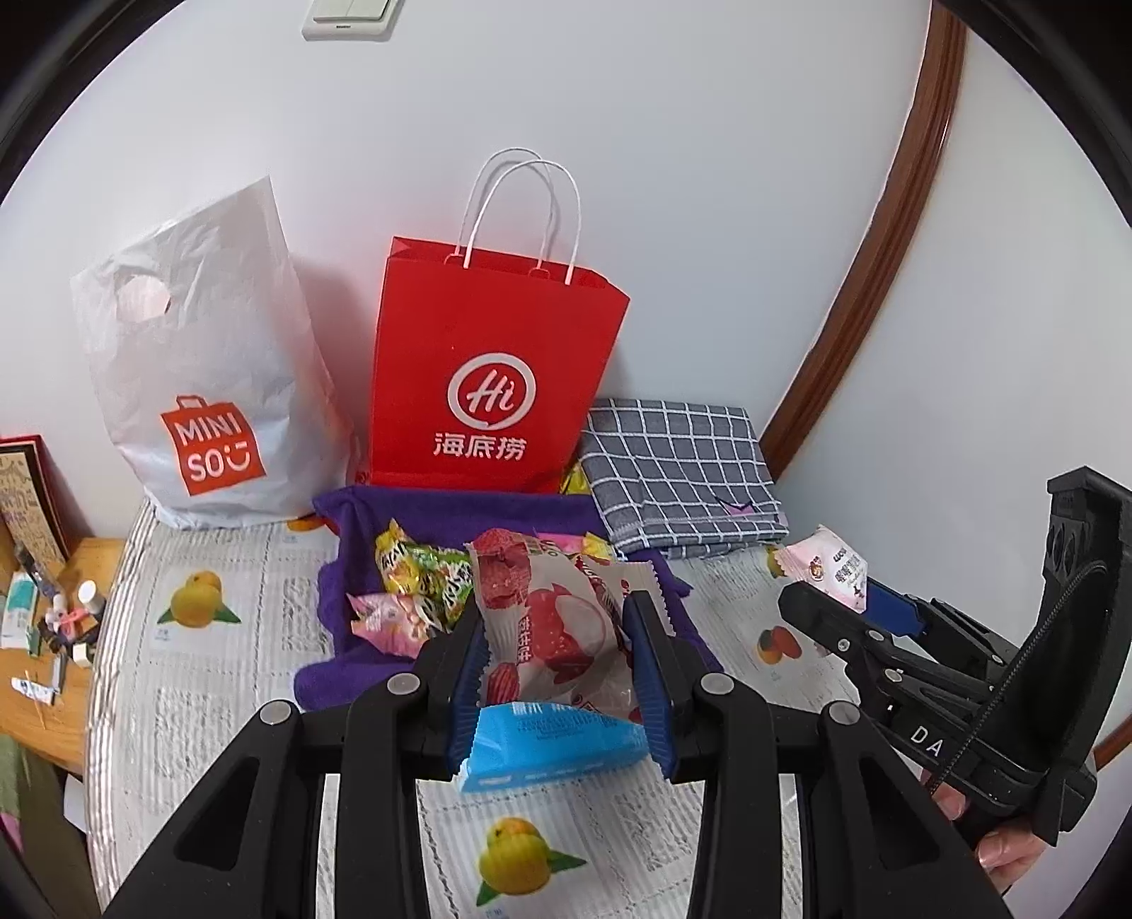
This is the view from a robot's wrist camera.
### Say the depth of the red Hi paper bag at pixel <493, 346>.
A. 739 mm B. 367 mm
B. 367 mm

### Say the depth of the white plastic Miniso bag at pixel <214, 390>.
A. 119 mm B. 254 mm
B. 254 mm

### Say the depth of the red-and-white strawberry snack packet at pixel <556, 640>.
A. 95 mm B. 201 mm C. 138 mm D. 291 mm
A. 95 mm

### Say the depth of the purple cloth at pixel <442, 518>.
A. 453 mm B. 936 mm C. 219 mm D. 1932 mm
A. 453 mm

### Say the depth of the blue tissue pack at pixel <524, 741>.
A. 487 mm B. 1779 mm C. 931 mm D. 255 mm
D. 255 mm

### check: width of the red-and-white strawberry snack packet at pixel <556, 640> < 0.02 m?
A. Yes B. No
B. No

